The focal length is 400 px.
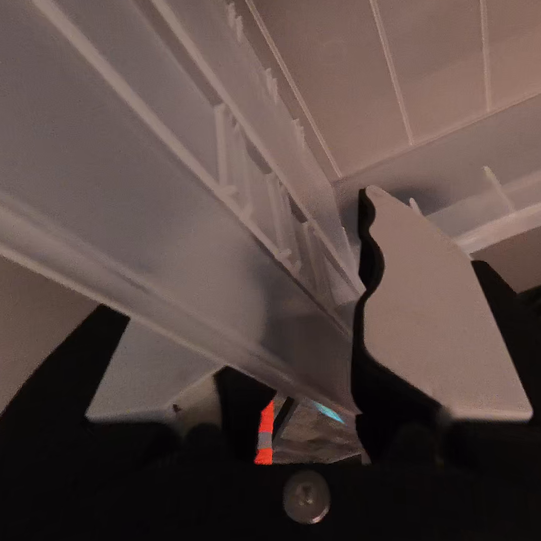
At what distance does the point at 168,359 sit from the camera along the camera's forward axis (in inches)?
3.04

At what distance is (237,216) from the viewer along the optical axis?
8.0 centimetres

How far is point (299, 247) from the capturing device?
10.8 centimetres

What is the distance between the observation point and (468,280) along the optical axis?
0.08 m

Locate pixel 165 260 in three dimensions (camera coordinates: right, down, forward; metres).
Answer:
(-0.014, -0.002, 0.057)

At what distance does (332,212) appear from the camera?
15.4 centimetres

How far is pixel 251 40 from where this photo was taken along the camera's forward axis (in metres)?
0.12

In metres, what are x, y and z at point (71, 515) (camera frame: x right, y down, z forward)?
(-0.023, 0.029, 0.057)

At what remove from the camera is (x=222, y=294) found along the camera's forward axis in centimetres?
6.8

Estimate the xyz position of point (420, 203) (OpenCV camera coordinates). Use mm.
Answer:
(63, -29, 157)

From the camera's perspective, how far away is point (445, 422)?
63mm

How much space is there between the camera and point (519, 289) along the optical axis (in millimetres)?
301
